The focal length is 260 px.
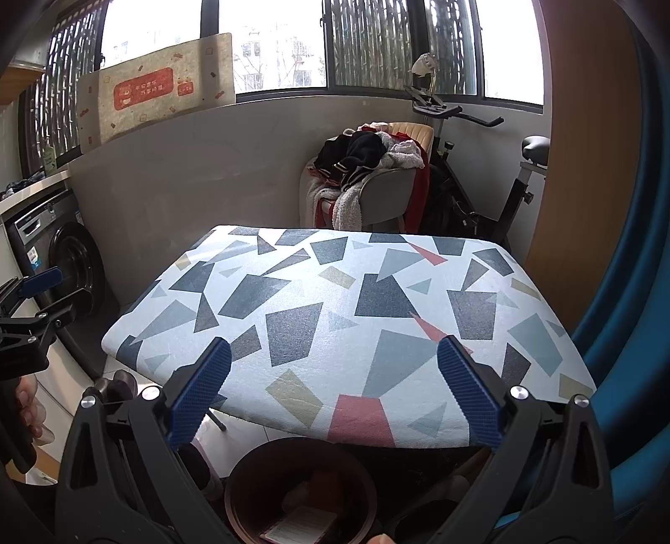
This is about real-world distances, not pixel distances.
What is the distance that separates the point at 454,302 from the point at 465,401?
1.397 ft

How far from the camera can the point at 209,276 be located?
587 millimetres

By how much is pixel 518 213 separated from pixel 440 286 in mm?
958

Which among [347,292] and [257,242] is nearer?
[347,292]

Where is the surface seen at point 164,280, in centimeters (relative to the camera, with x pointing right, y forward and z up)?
(-45.3, 57.5, -3.3)

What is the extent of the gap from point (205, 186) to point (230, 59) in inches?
30.50

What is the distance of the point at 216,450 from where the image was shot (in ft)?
2.030

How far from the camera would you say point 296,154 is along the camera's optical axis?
1.329 meters

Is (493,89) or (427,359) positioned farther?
(493,89)

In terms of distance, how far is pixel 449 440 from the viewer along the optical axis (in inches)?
9.74

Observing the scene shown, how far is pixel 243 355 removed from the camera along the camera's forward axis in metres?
0.384

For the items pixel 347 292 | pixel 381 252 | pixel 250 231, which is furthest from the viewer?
pixel 250 231

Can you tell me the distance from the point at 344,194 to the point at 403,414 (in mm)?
903

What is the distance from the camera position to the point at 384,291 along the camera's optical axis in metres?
0.513

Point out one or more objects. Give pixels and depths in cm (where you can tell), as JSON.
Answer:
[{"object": "washing machine", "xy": [54, 260]}, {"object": "geometric-patterned cover", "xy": [335, 318], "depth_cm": 45.4}, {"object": "cardboard box", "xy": [155, 96], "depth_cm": 91.8}, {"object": "dark round bin", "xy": [300, 493]}]

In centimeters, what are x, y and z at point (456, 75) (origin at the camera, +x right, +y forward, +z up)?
(88.8, 133.6, 141.5)

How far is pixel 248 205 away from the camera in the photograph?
1373 mm

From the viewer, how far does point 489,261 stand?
58.5cm
